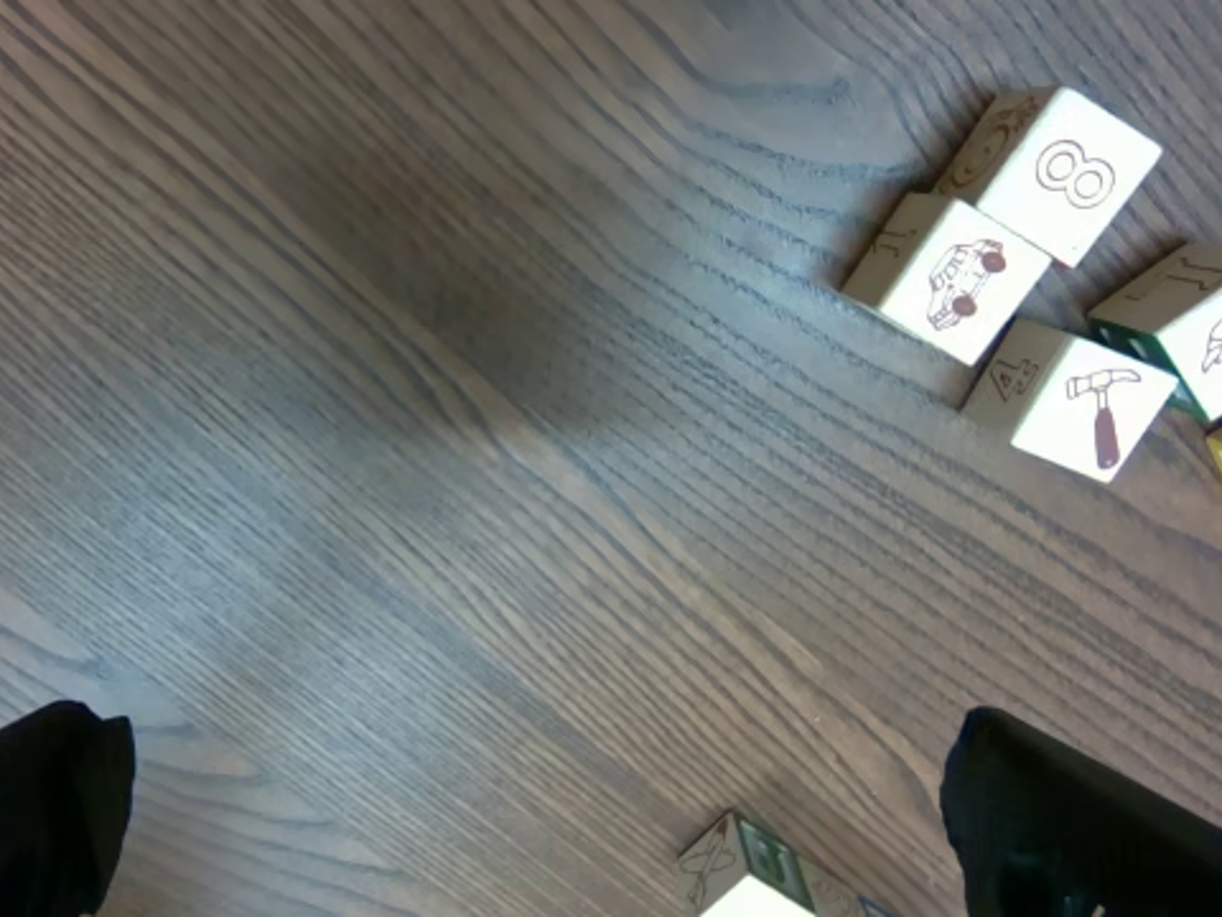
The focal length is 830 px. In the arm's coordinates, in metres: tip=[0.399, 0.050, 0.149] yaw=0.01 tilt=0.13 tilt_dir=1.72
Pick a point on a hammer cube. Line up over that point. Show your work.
Hammer cube: pixel (1070, 396)
Going straight down, the gripper lands at: (517, 404)
Gap right in the picture ≈ 0.140 m
Gap up in the picture ≈ 0.013 m
Picture right, in the arm's axes = (cos(yaw), sin(yaw)) = (cos(0.01), sin(0.01)) = (1.000, 0.010)
Picture up, in the arm's axes = (-sin(yaw), cos(yaw)) = (-0.010, 1.000)
Move = gap right · picture right + gap up · picture up = 0.140 · (1.000, 0.010) + 0.013 · (-0.010, 1.000) = (0.140, 0.014) m
Target = tip + move = (0.399, 0.050) + (0.140, 0.014) = (0.539, 0.064) m
Distance to move = √(0.140² + 0.014²) = 0.141 m
Lined up before the move (within 0.02 m)? 0.141 ≥ 0.02, so no
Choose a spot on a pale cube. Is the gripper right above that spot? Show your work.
Pale cube: pixel (1052, 161)
Going straight down, the gripper lands at: (517, 404)
Gap right in the picture ≈ 0.123 m
Gap up in the picture ≈ 0.068 m
Picture right, in the arm's axes = (cos(yaw), sin(yaw)) = (cos(0.01), sin(0.01)) = (1.000, 0.010)
Picture up, in the arm's axes = (-sin(yaw), cos(yaw)) = (-0.010, 1.000)
Move = gap right · picture right + gap up · picture up = 0.123 · (1.000, 0.010) + 0.068 · (-0.010, 1.000) = (0.122, 0.069) m
Target = tip + move = (0.399, 0.050) + (0.122, 0.069) = (0.521, 0.119) m
Distance to move = √(0.122² + 0.069²) = 0.140 m
Lined up (within 0.02 m)? 0.140 ≥ 0.02, so no
